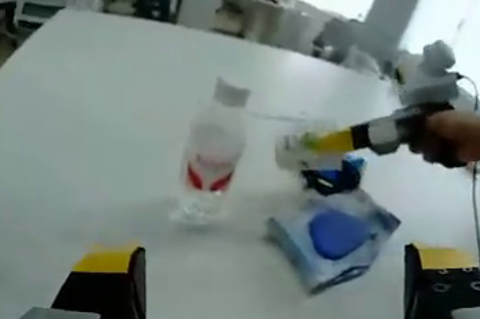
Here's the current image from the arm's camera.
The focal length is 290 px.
Q: Judging by the image, how wide do you think the bottle at (216, 141) is, in centimetres?
A: 5.1
Q: Distance of the bottle at (216, 141) from the lens, in centimetres?
A: 26.4
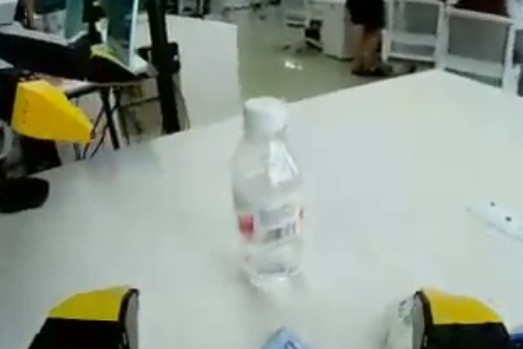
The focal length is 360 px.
Q: Distance of the bottle at (267, 195) from the lens, in centimetres?
A: 26.6
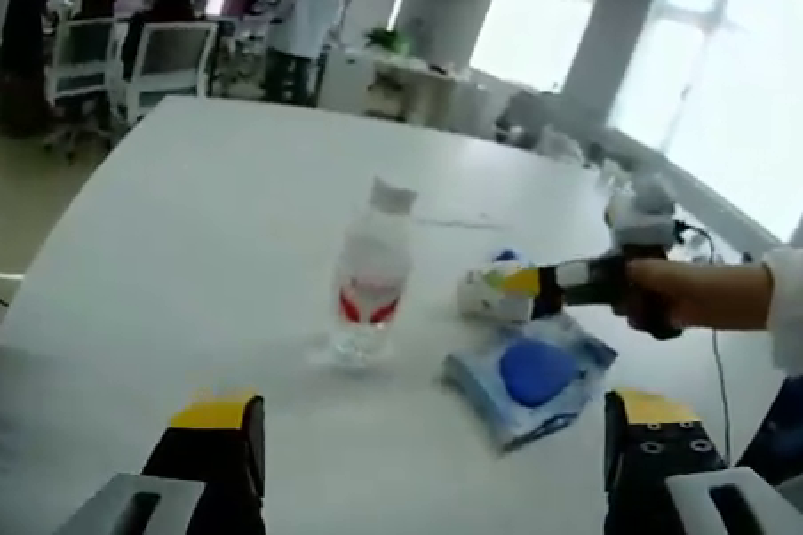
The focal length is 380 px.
Q: Distance of the bottle at (373, 267) from the lens, in centimetres?
A: 26.7
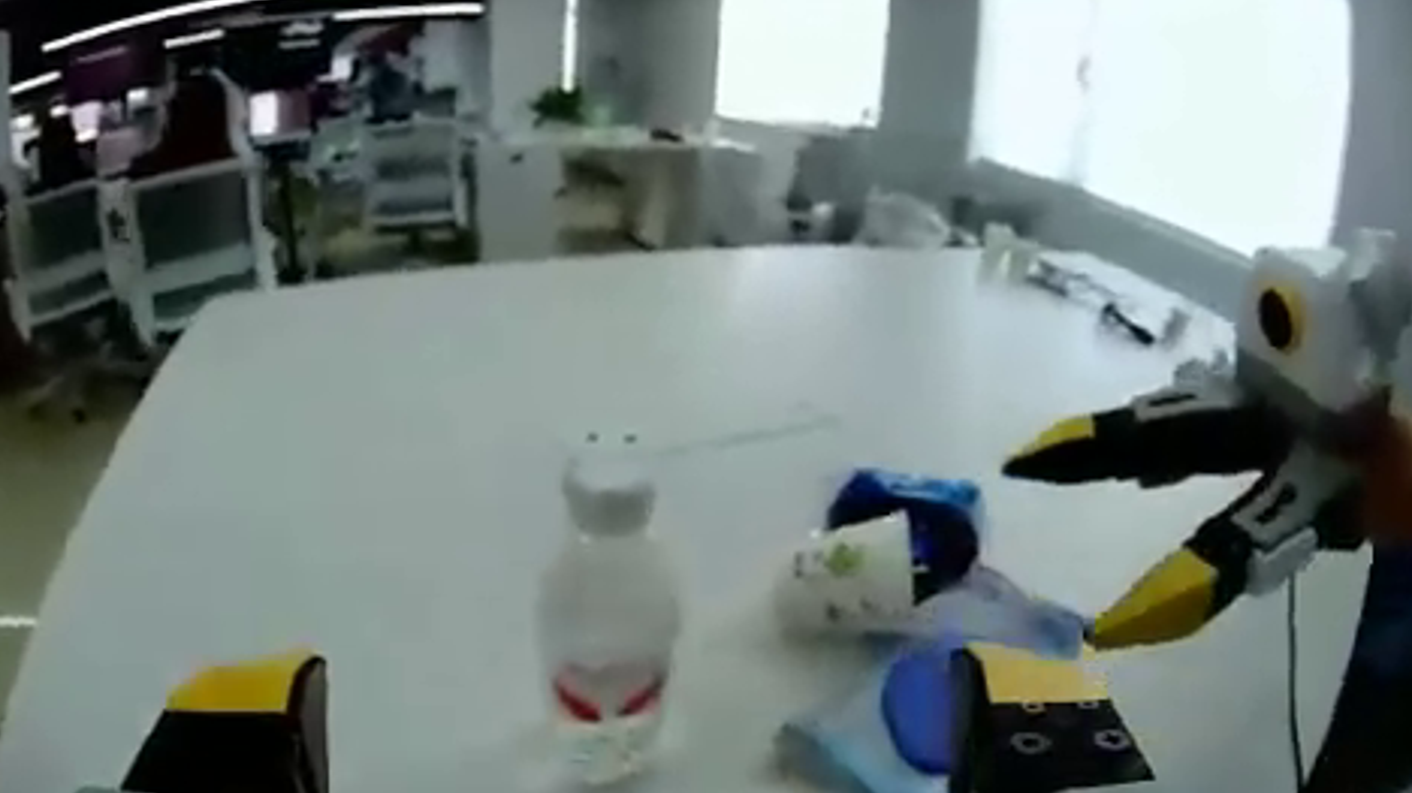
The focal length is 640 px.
Q: Distance of the white cap at (607, 477) from the lens, in centimetres?
A: 21.0
